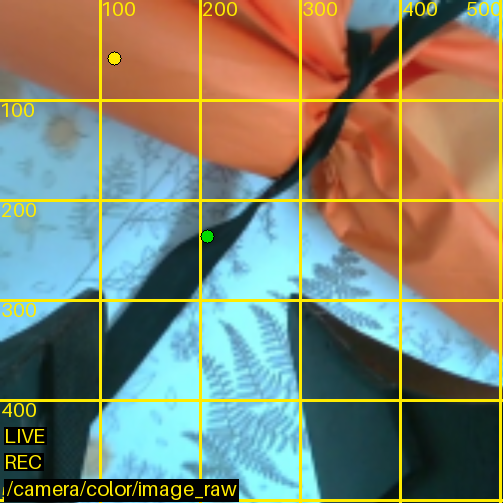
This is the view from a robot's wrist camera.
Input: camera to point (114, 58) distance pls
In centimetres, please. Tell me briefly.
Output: The depth is 15.5 cm.
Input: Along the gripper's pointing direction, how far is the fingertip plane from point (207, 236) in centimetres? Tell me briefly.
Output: 7.4 cm ahead.
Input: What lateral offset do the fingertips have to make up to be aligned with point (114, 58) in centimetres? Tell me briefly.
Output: That's 2.8 cm left.
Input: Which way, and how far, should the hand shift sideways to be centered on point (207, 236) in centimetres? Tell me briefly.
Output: Something like 0.6 cm right.
